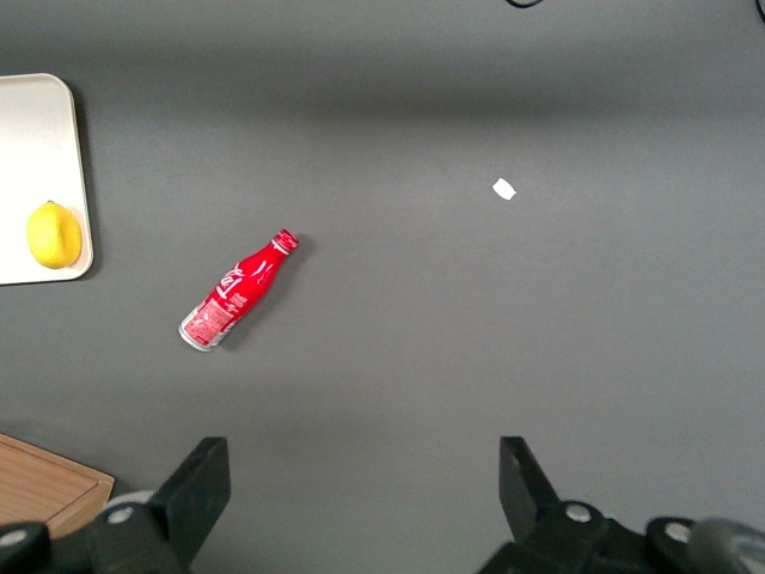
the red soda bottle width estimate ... 48 millimeters.
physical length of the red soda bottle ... 179 millimeters.
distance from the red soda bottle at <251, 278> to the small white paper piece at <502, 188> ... 318 millimeters.
